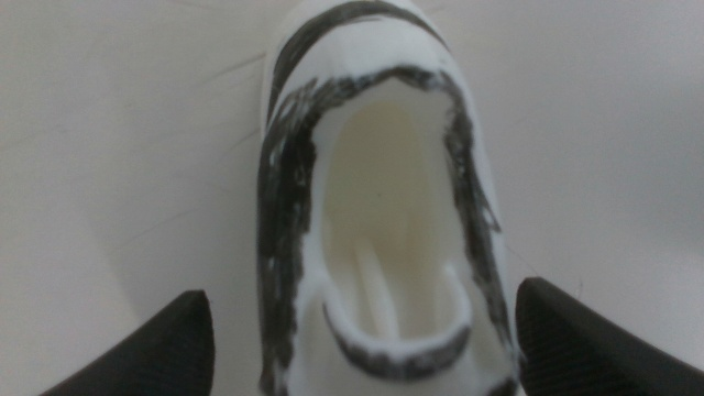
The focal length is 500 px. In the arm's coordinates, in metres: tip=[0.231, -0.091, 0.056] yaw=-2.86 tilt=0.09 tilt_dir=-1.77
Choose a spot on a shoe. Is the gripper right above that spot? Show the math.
Shoe: at (380, 209)
Spot straight below the gripper: (368, 328)
Error right in the image ≈ 0.005 m
Error up in the image ≈ 0.025 m
Image right, in the arm's axes = (cos(yaw), sin(yaw)) = (cos(-2.86), sin(-2.86)) = (-0.961, -0.278)
Image up, in the arm's axes = (-sin(yaw), cos(yaw)) = (0.278, -0.961)
Move = error right · image right + error up · image up = 0.005 · (-0.961, -0.278) + 0.025 · (0.278, -0.961) = (0.002, -0.025) m
Target = tip + move = (0.231, -0.091) + (0.002, -0.025) = (0.233, -0.116) m
Distance to move = √(0.002² + (-0.025)²) = 0.025 m
Lined up (within 0.02 m)? 0.025 ≥ 0.02, so no
